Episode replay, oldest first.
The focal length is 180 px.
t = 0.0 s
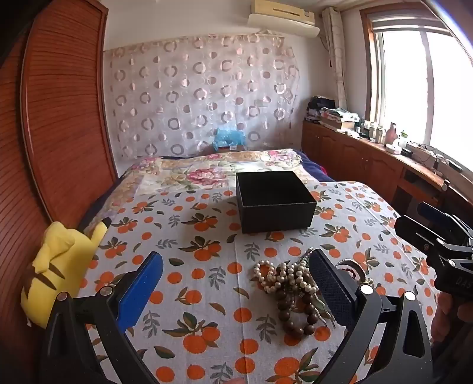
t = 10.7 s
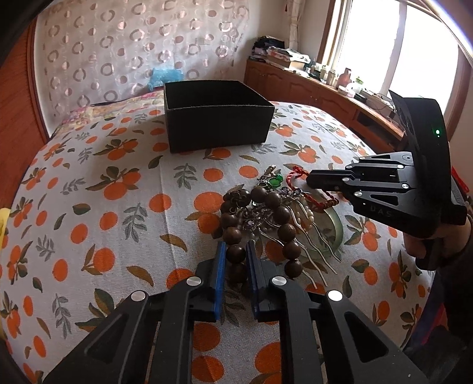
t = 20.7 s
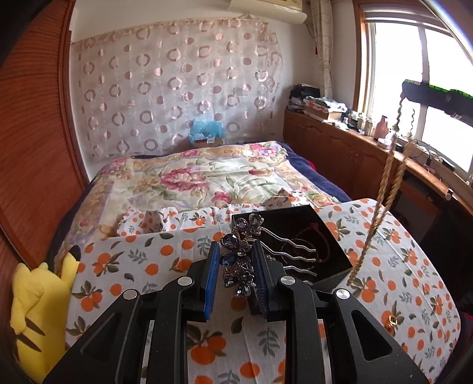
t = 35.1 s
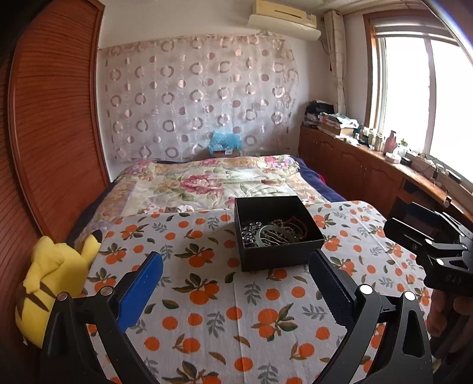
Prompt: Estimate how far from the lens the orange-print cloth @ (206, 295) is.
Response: Around 22.8 centimeters

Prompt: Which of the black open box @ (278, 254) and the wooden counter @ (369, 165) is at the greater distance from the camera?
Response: The wooden counter

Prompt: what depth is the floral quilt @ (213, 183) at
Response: Around 113.0 centimeters

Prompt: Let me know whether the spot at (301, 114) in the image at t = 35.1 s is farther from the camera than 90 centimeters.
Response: Yes

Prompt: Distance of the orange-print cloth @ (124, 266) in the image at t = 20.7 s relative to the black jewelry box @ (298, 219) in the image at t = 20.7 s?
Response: Around 28.3 centimeters

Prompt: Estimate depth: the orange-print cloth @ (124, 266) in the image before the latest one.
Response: Around 22.9 centimeters

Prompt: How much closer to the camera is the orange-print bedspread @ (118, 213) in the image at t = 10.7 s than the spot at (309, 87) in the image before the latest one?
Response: 152.7 centimeters

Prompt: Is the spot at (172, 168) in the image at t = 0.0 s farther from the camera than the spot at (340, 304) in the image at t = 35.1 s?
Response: Yes

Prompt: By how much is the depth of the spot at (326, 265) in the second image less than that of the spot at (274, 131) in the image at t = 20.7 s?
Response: 195.8 centimeters

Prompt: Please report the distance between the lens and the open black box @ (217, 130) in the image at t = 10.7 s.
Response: Around 19.5 centimeters

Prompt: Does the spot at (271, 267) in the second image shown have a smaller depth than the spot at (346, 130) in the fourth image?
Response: Yes

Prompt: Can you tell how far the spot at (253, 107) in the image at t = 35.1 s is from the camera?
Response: Around 189.0 centimeters

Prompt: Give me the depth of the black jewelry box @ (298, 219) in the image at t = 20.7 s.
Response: Around 27.1 centimeters

